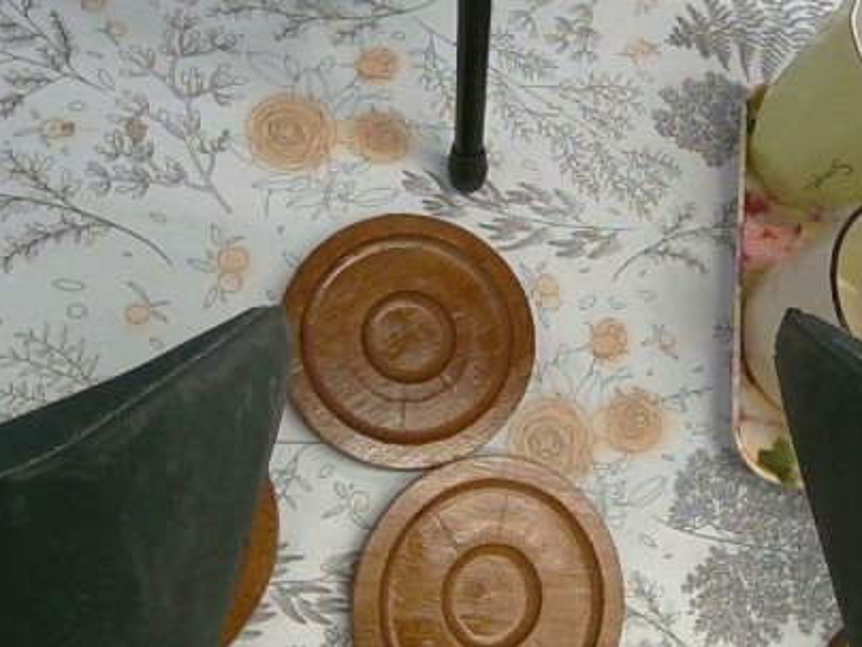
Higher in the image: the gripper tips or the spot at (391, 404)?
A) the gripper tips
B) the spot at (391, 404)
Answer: A
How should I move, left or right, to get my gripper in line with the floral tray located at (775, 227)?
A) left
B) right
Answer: B
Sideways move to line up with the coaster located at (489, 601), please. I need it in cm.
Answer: 2.0 centimetres left
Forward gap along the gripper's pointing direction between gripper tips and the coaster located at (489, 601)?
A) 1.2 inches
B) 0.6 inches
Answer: B
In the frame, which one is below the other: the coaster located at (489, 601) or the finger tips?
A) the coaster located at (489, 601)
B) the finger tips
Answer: A
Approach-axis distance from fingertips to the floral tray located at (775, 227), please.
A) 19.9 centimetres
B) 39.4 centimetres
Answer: A
